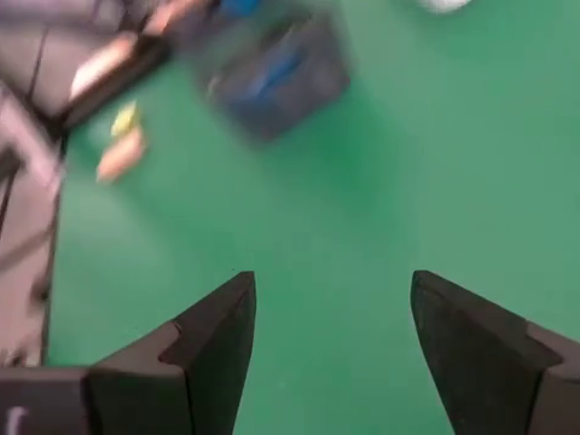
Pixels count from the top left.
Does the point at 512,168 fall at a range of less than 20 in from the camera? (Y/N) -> Y.
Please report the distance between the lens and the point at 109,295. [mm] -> About 368 mm.
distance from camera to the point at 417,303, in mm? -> About 100 mm.
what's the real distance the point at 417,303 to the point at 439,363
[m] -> About 0.016 m.
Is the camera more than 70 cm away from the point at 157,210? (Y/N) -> N.
